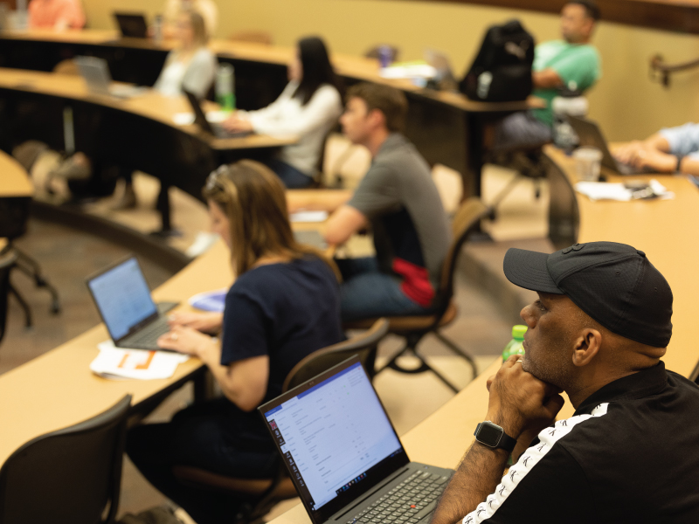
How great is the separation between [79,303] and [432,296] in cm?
235

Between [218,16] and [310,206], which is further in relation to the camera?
[218,16]

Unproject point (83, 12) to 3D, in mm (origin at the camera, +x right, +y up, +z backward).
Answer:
(-3419, 3206, -9719)

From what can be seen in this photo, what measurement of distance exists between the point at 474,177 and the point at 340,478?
3566 millimetres

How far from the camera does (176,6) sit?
6.90 metres

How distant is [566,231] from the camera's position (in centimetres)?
357

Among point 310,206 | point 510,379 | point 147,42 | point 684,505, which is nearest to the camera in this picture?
point 684,505

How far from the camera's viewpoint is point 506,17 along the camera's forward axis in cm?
650

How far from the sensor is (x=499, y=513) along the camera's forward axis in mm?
1135

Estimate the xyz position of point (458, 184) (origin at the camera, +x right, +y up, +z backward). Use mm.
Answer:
(917, 652, -6379)

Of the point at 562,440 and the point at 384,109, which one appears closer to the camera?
the point at 562,440

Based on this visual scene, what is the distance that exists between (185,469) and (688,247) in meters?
1.64

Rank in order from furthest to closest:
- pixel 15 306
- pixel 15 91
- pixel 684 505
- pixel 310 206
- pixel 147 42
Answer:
1. pixel 147 42
2. pixel 15 91
3. pixel 15 306
4. pixel 310 206
5. pixel 684 505

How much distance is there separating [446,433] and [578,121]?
2.22 m

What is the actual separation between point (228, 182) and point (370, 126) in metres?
1.08

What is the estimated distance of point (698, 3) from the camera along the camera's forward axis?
15.7ft

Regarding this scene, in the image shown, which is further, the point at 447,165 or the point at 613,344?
the point at 447,165

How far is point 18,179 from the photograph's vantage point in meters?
3.88

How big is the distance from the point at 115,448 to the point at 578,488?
1132mm

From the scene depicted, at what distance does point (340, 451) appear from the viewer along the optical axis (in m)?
1.45

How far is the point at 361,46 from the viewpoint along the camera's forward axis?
7.83 metres

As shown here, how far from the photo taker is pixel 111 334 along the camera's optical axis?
7.27 feet

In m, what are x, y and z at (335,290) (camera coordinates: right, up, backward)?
(-0.04, -0.09, -2.28)
